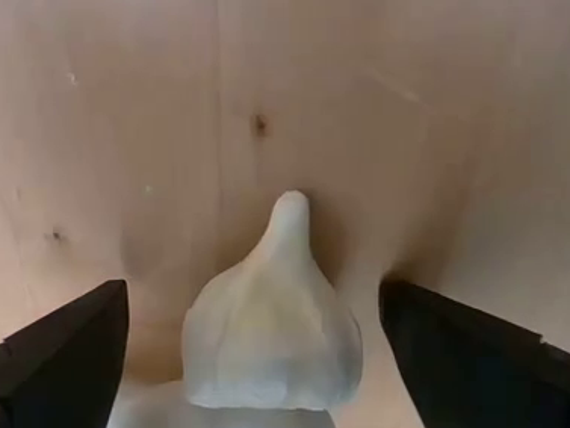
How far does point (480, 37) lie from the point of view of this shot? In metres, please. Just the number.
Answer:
0.078
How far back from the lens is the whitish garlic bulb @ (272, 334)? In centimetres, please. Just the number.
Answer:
8.6
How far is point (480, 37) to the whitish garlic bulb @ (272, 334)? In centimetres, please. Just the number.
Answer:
5.7
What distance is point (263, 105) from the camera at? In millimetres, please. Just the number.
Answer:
83
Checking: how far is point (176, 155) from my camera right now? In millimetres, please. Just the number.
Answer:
88
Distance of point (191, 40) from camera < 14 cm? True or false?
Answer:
true
